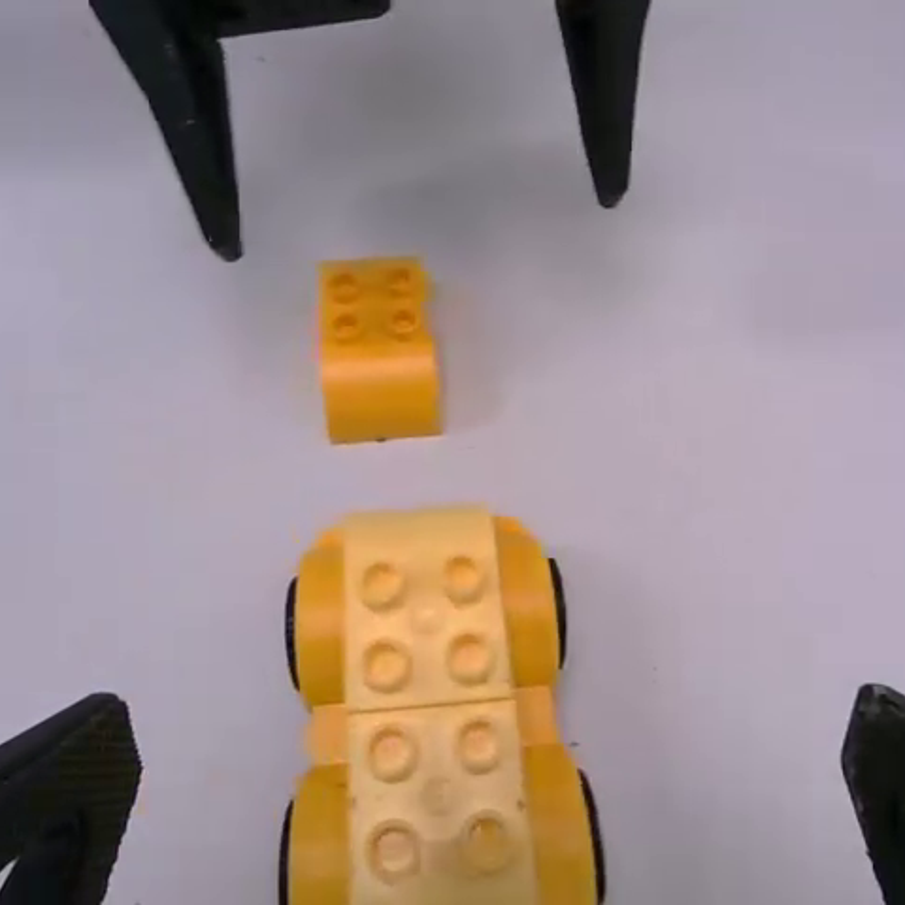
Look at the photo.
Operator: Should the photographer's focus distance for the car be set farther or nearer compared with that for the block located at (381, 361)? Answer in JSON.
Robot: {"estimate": "nearer"}
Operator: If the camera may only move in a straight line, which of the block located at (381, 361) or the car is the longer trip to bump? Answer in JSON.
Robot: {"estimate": "the block"}
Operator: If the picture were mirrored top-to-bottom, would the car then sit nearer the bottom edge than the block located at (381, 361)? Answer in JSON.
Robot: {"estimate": "no"}
